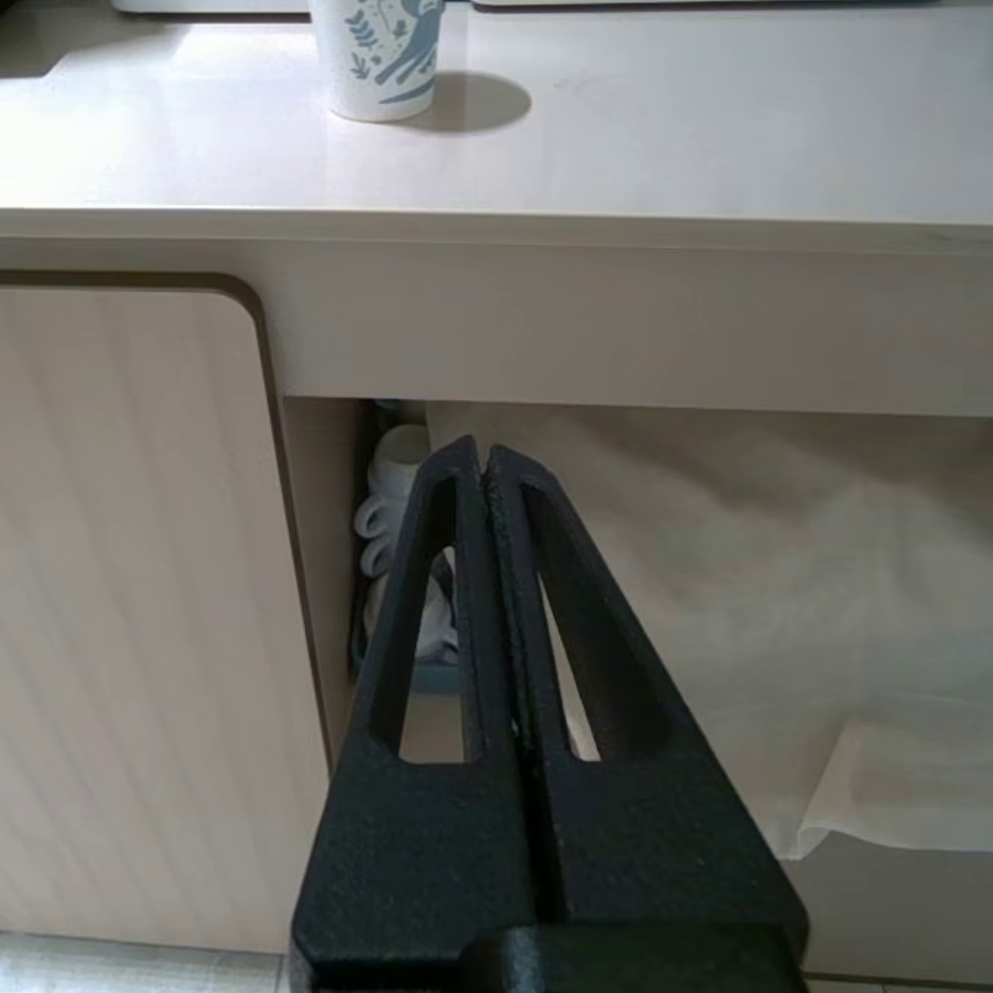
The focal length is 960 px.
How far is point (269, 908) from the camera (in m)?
0.934
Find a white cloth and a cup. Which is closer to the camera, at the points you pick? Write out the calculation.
White cloth: pixel (989, 615), depth ≈ 68.8 cm
Cup: pixel (363, 82), depth ≈ 44.8 cm
Depths: 44.8 < 68.8
Answer: cup
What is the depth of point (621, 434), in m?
0.743
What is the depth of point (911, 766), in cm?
73.6
